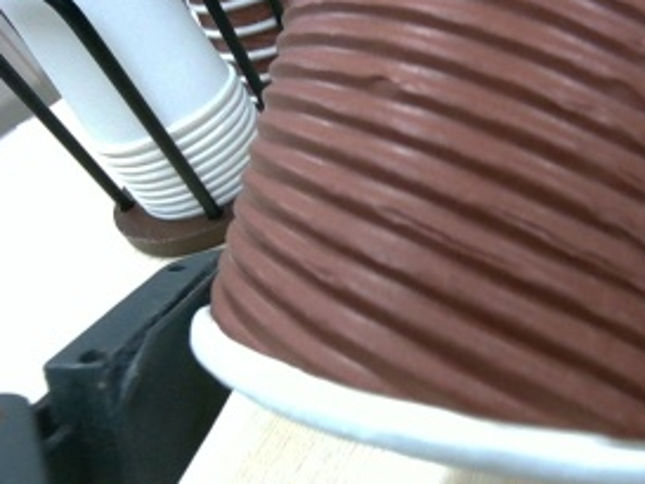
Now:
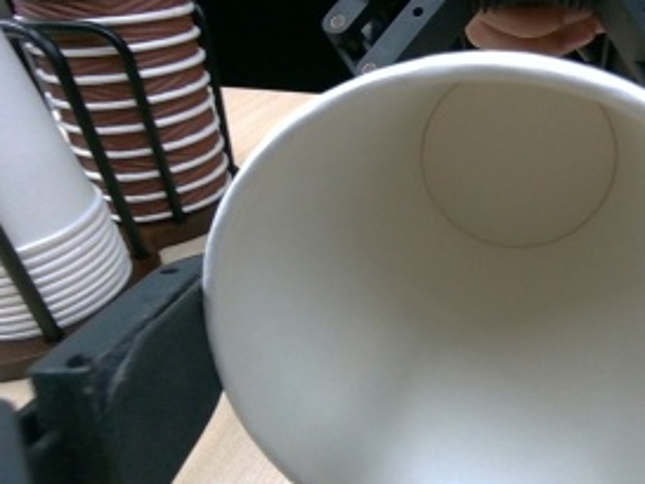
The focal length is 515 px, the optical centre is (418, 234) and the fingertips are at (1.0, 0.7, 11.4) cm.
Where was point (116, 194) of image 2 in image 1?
[249, 70]
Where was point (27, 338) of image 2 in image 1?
[192, 217]
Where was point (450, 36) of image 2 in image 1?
out of view
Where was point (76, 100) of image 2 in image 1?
out of view
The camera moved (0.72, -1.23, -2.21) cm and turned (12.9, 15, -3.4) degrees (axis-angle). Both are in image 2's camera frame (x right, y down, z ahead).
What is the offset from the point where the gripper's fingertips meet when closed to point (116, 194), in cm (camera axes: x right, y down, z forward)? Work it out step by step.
Same point in image 1: (249, 70)
Lens distortion: small
Corrected for the turn = (249, 70) rotated by (-12.9, -15, 3.4) degrees = (103, 165)
Shift in y = 165 - 194 = -29 px
Pixels from centre = 165 - 234 = -69 px
Depth = (focal length * move down - pixels from centre * move ahead) / shift = (515 * (-1.23) - (-69) * (-2.21)) / (-29) = (-633.45 - 152.49) / (-29) = -785.94 / (-29) = 27.1 cm
Right of the camera = (x - centre x) * depth / focal length = (116 - 418) * 27.1 / 515 = -15.9 cm
Down from the camera = (y - centre y) * depth / focal length = (194 - 234) * 27.1 / 515 = -2.1 cm
From the fingertips = (right, down, depth) - fingertips = (-15.9, -2.1, 27.1) - (1.0, 0.7, 11.4) = (-16.9, -2.8, 15.7) cm
Between the fingers? no
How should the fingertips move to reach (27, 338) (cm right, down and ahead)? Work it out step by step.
Same point in image 1: (192, 217)
Lens distortion: small, but the shift is too small to rely on once the turn is undone
Estimated depth ~ 23.1 cm
Right of the camera ~ -17.8 cm
Down from the camera ~ 4.7 cm
From the fingertips = (right, down, depth) - fingertips = (-17.8, 4.7, 23.1) - (1.0, 0.7, 11.4) = (-18.8, 4.0, 11.7) cm
Between the fingers? no
